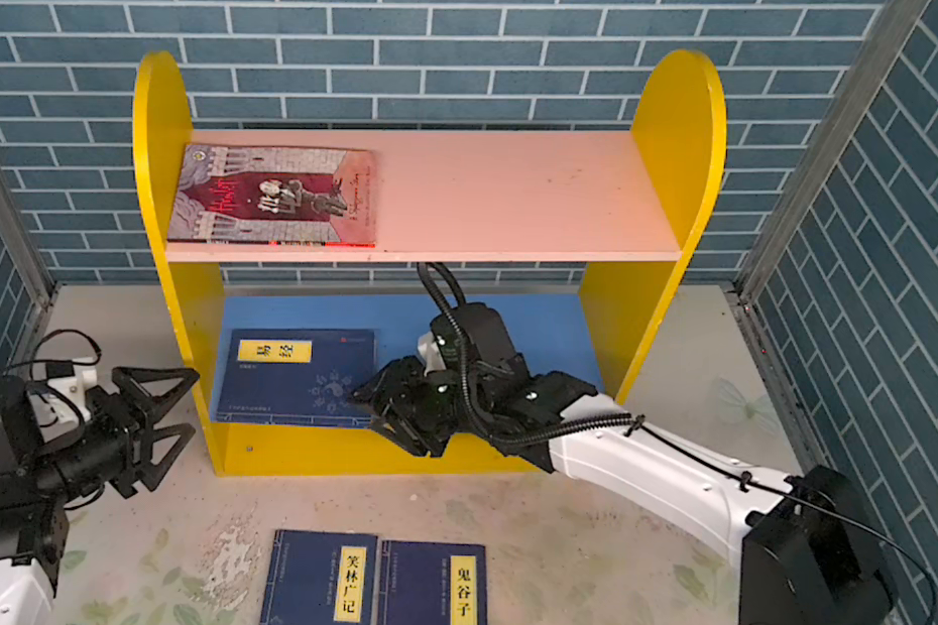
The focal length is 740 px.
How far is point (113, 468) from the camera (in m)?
0.675
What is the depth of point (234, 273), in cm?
128.2
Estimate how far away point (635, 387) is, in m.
0.863
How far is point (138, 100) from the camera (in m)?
0.641
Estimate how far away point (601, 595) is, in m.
0.911
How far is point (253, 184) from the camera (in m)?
0.749
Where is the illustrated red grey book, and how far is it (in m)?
(279, 197), 0.741 m
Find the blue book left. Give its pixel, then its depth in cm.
(316, 610), 87.2 cm
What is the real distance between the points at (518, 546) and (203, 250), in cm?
55.1
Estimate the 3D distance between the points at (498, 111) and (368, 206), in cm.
40.3
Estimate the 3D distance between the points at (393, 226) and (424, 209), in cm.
4.2
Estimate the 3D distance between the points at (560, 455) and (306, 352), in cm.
41.1
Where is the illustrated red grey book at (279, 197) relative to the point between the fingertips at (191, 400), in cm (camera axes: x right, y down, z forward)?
9.3, -20.4, -1.8
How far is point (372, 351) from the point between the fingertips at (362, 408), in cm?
10.6
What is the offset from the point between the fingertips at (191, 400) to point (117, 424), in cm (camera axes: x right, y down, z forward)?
-4.0, 1.5, -10.4
